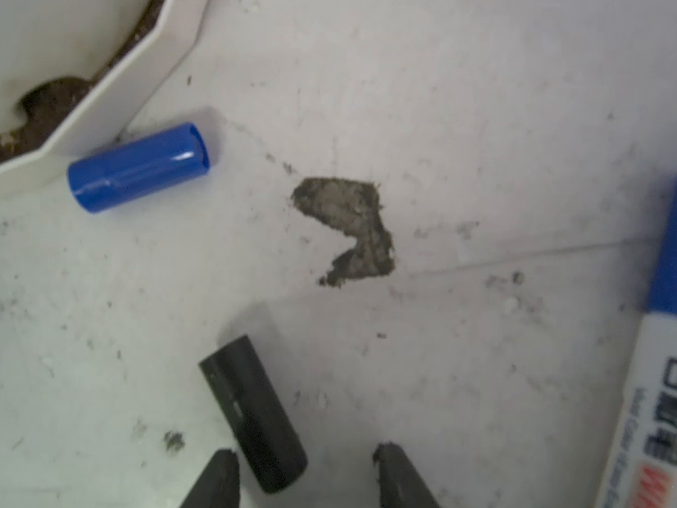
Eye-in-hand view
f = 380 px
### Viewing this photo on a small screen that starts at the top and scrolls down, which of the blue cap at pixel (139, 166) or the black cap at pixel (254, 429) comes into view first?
the blue cap

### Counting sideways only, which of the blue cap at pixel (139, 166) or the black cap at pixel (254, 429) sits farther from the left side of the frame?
the black cap

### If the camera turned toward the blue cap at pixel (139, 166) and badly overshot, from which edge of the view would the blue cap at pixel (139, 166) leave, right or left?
right

